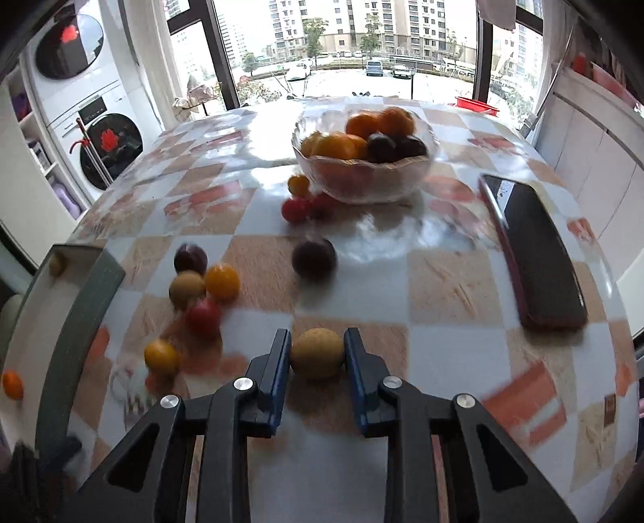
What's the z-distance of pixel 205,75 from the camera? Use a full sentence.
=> The depth of pixel 205,75 is 1.113 meters.
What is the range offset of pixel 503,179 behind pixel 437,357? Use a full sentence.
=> The difference in camera distance, pixel 503,179 minus pixel 437,357, is 0.069 meters.
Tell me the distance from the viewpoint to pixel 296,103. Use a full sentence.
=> Pixel 296,103 lies at roughly 0.393 meters from the camera.
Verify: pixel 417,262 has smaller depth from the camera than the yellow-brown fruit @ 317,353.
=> no
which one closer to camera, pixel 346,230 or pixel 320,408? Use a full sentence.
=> In this photo, of pixel 346,230 and pixel 320,408, the one closer to the camera is pixel 320,408.
